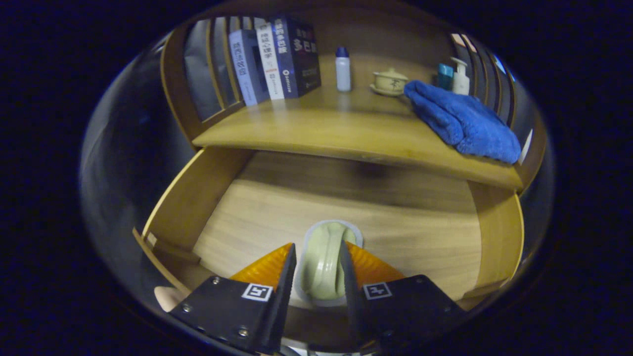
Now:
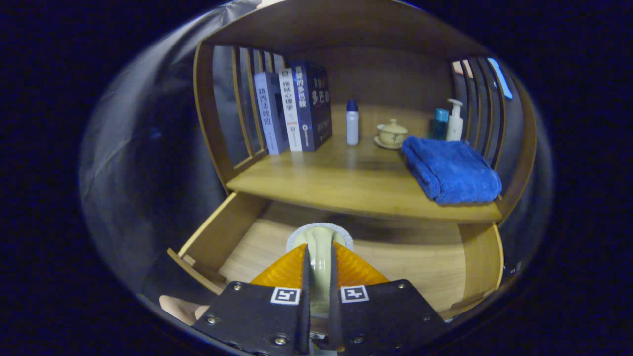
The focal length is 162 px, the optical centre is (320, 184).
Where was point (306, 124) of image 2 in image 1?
[287, 69]
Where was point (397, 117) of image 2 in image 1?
[396, 67]
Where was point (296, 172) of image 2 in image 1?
[278, 118]
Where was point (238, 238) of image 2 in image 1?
[212, 206]
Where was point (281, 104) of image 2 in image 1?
[259, 54]
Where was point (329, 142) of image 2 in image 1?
[317, 91]
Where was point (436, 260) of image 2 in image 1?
[452, 230]
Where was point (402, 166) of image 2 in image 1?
[407, 111]
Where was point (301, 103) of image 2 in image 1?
[281, 49]
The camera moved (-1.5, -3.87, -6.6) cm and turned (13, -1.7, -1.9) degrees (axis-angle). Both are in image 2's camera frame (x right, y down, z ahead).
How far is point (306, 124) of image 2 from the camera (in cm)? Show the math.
Same point in image 1: (287, 69)
Lens distortion: too large to triangulate
Depth by eye ≈ 35.5 cm
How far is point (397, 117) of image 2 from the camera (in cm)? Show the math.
Same point in image 1: (396, 67)
Lens distortion: too large to triangulate
Depth by eye ≈ 40.6 cm
